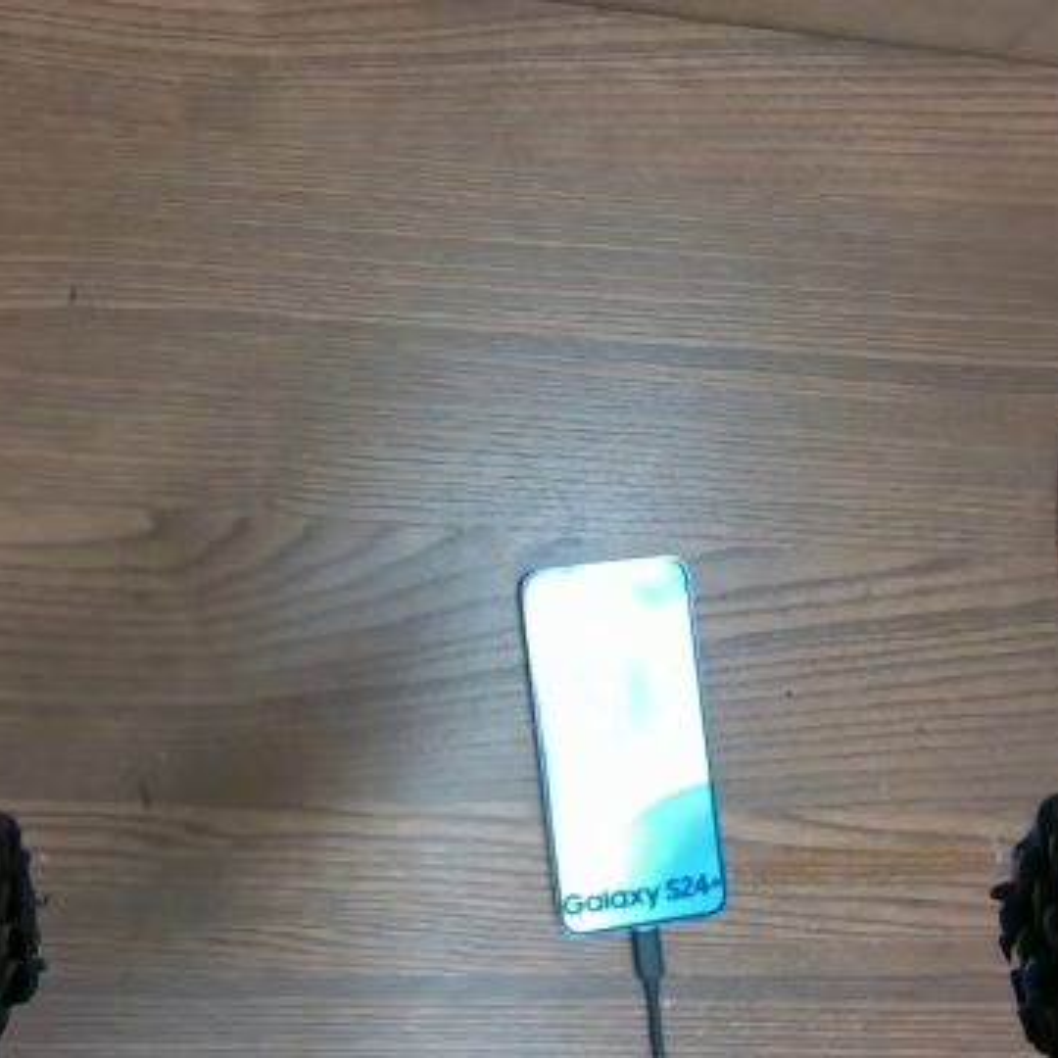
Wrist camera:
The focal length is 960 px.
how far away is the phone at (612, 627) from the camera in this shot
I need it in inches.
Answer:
Roughly 16.6 in.
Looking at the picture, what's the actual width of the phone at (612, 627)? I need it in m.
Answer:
Roughly 0.074 m.
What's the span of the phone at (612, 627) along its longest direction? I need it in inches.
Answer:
Roughly 6.1 in.
